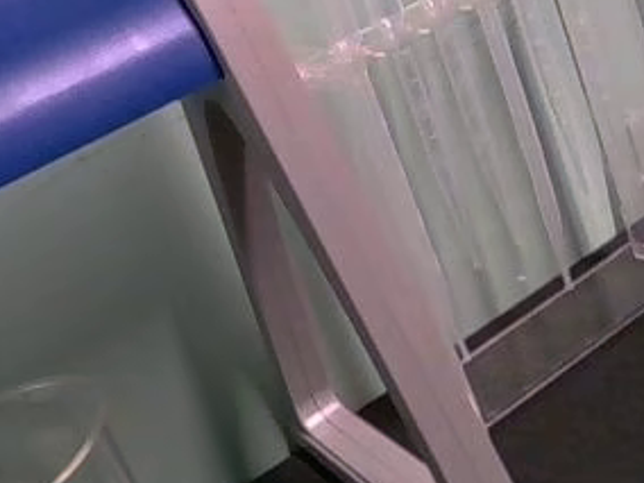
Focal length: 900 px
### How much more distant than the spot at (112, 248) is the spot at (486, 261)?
Approx. 3.8 inches

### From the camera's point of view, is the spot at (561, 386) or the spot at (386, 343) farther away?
The spot at (561, 386)

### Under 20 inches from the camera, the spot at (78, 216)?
Yep

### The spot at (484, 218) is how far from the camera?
Approx. 19.9 inches

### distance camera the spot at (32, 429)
Approx. 14.3 inches

